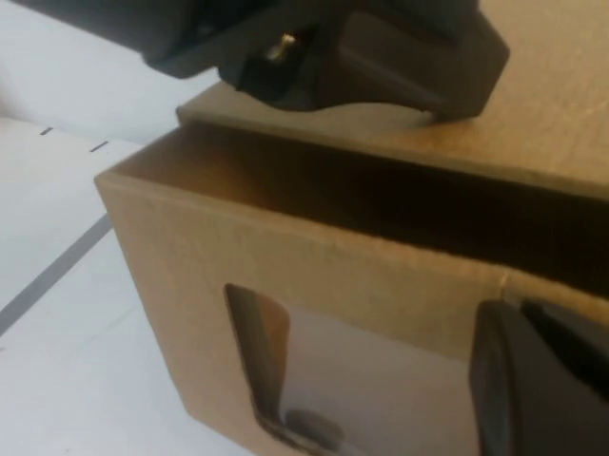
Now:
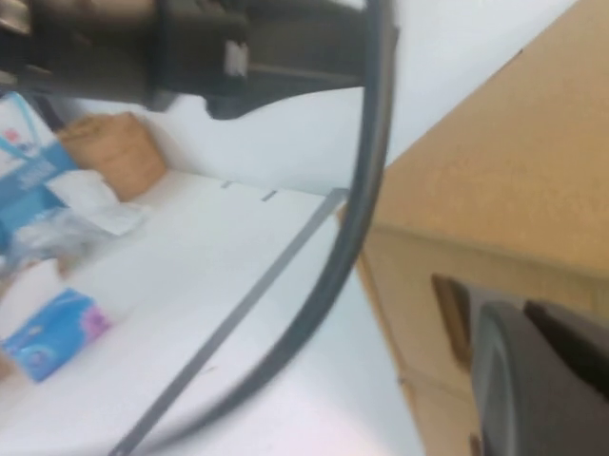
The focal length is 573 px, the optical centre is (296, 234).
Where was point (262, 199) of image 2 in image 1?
[89, 151]
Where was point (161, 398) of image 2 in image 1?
out of view
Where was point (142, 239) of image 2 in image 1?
out of view
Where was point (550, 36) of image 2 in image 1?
out of view
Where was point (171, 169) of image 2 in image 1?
out of view
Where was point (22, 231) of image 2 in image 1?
out of view
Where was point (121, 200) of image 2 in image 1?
out of view
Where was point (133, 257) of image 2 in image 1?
out of view
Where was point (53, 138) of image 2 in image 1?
out of view
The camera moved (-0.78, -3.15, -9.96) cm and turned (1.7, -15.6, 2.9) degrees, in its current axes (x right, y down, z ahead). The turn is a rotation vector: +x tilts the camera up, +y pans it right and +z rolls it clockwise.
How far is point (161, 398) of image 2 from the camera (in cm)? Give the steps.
Match in image 1: out of view, so can't triangulate
Depth by eye ≈ 70.8 cm
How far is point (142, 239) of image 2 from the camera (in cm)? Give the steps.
Match in image 1: out of view, so can't triangulate
Depth by eye ≈ 112.8 cm
